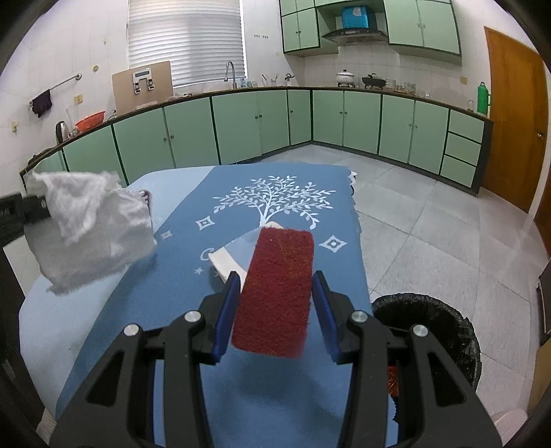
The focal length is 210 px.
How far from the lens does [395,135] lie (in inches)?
68.60

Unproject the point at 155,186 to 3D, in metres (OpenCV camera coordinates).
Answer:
(-0.298, -0.095, 0.452)

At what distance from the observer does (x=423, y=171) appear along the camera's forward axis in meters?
1.672

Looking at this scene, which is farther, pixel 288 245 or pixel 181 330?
pixel 288 245

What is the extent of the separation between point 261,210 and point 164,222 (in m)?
0.166

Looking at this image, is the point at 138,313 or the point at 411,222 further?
the point at 411,222

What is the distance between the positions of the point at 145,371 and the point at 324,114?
2.678m

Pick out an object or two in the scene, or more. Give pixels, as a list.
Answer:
- lined bin (447,331)

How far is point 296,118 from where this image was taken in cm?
225.3

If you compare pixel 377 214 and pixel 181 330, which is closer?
pixel 181 330

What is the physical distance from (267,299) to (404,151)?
7.327 ft

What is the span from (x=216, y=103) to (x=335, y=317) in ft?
6.313

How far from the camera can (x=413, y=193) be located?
4.554ft

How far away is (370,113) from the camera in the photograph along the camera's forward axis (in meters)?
1.829

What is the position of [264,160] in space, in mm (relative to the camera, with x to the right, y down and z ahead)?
(-122, -686, 2144)

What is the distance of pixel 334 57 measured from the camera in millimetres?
2141

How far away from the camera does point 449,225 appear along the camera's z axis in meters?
1.033

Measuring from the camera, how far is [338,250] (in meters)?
0.237
